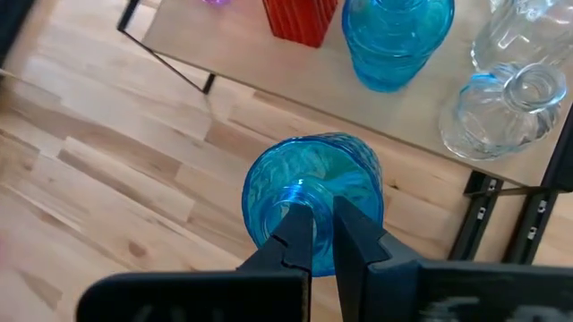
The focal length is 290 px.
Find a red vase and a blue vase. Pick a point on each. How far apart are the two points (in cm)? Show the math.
Red vase: pixel (299, 17), depth: about 24.4 cm
Blue vase: pixel (395, 29), depth: about 17.7 cm
Gap in the image plane: about 7.0 cm
Depth gap = 24.4 - 17.7 = 6.7 cm
Distance = sqrt(gap in the image plane^2 + depth gap^2) = sqrt(7.0^2 + 6.7^2) = 9.7 cm
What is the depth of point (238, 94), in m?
0.45
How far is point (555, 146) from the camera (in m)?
0.22
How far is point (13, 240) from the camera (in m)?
0.50
